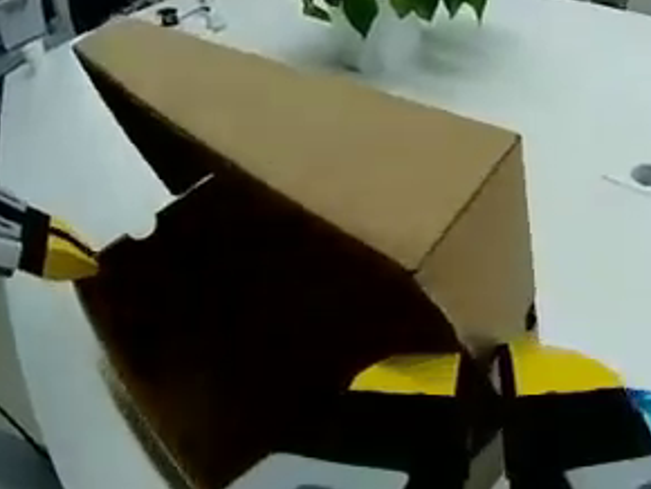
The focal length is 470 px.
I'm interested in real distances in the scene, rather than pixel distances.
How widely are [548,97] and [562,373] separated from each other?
22.59 inches

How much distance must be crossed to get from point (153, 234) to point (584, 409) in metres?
0.357

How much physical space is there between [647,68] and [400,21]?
0.401 meters

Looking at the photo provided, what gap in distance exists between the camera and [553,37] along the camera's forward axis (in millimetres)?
707

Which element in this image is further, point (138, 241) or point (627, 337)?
point (138, 241)

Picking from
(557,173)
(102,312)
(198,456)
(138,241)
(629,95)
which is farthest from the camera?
(629,95)

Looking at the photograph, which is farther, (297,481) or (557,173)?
(557,173)

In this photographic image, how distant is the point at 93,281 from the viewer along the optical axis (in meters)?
0.349

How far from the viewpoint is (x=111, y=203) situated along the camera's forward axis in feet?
1.863

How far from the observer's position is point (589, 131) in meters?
0.481

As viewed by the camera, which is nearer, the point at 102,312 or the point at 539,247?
the point at 102,312

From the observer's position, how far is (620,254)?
34.4 cm

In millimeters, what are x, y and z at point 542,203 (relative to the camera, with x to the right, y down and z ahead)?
(205, -36, 415)

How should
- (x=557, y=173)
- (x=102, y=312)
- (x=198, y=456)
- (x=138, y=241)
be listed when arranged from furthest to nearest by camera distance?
(x=557, y=173) → (x=138, y=241) → (x=102, y=312) → (x=198, y=456)

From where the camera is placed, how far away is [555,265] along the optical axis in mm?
359

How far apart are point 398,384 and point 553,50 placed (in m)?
0.756

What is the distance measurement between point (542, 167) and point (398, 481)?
0.460 metres

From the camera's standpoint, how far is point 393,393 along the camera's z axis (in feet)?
0.296

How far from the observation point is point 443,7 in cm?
90.3

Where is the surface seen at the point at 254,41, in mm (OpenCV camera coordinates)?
(-166, -405, 920)

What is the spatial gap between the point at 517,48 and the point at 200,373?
2.250 ft

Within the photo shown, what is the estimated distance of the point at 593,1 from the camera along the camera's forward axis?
2.586 metres

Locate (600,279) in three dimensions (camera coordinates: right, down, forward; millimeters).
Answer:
(215, 36, 334)
